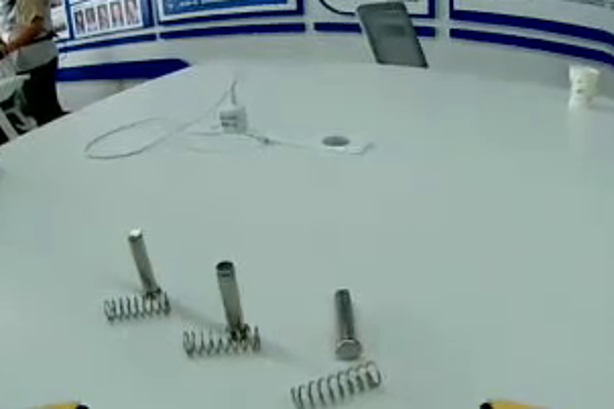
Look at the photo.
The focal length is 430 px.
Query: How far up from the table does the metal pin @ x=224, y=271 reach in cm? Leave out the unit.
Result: 5.6
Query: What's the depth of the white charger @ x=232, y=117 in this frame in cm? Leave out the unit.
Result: 63.4
